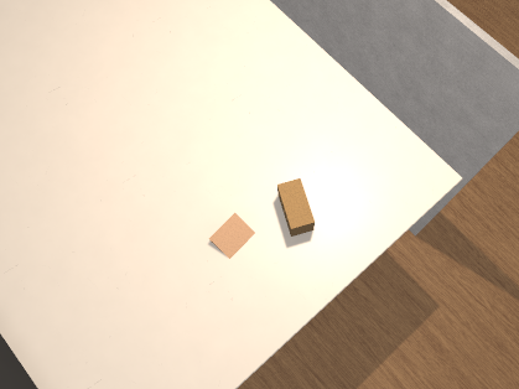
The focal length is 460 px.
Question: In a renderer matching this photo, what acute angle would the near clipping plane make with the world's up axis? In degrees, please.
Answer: 69°.

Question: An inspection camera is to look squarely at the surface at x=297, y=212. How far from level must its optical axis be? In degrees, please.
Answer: 90°.

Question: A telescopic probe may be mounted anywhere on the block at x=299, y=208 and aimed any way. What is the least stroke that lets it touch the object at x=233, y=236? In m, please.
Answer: 0.081 m.

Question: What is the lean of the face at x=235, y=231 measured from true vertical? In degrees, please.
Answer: 73°.

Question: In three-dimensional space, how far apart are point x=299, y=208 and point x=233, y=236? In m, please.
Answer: 0.177 m.

